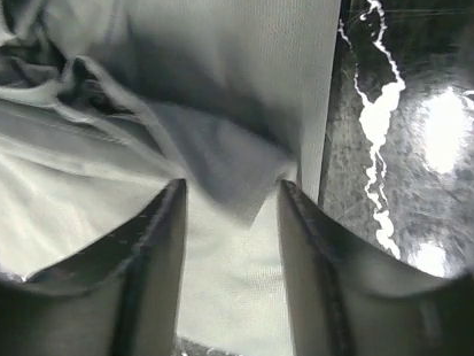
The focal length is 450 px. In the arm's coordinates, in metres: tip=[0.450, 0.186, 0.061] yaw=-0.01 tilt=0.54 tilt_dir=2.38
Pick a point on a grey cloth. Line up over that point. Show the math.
Grey cloth: at (118, 15)
Where the gripper would land: (279, 122)
Error right in the image ≈ -0.072 m
Error up in the image ≈ 0.039 m
Image right, in the arm's axes = (cos(yaw), sin(yaw)) = (cos(-0.01), sin(-0.01)) = (1.000, -0.010)
Image up, in the arm's axes = (-sin(yaw), cos(yaw)) = (0.010, 1.000)
Move = error right · image right + error up · image up = -0.072 · (1.000, -0.010) + 0.039 · (0.010, 1.000) = (-0.072, 0.040) m
Goal = tip + move = (0.450, 0.186) + (-0.072, 0.040) = (0.378, 0.226) m
Length of the move = √((-0.072)² + 0.040²) = 0.082 m
Lined up to begin with (within 0.02 m)? 0.082 ≥ 0.02, so no
